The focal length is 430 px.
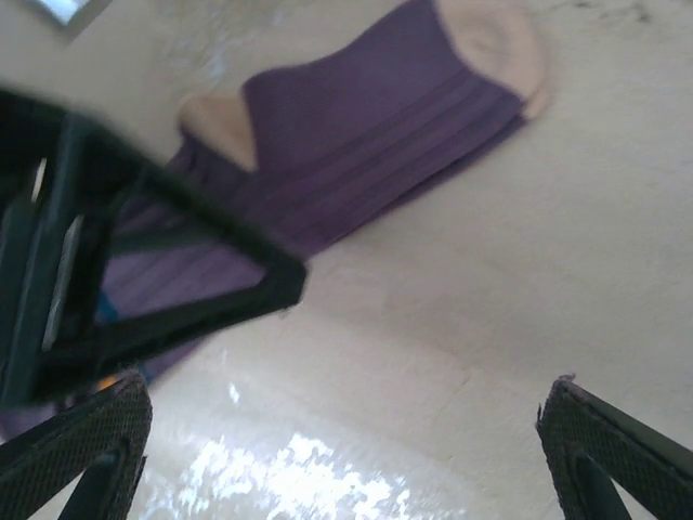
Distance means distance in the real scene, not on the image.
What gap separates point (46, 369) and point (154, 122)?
0.596ft

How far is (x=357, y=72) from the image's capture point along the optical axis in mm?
213

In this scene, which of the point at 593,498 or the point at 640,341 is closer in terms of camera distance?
the point at 593,498

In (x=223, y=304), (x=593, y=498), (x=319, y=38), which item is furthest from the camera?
(x=319, y=38)

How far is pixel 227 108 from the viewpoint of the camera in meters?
0.217

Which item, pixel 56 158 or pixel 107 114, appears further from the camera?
pixel 107 114

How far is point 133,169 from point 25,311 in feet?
0.118

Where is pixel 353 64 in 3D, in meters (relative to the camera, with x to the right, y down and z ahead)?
(0.005, -0.098, 0.215)

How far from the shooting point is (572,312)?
19.0 centimetres

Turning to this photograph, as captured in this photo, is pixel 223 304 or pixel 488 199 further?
pixel 488 199

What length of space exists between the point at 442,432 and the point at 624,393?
0.261ft

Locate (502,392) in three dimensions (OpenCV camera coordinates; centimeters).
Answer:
(7.1, 6.0, 19.0)

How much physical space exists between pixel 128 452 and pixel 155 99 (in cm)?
21.1

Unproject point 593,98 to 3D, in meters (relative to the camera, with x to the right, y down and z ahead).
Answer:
(0.119, -0.076, 0.201)

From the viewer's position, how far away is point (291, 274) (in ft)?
0.450

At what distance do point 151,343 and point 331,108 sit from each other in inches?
5.68

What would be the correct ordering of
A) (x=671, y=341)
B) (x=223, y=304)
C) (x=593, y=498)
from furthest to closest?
(x=671, y=341) > (x=223, y=304) > (x=593, y=498)

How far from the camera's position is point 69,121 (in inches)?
3.27

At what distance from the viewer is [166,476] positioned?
0.685 feet

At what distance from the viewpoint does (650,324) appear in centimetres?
18.4

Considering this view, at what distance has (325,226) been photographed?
0.207 meters

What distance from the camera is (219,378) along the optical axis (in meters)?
0.212

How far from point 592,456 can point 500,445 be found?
0.398ft
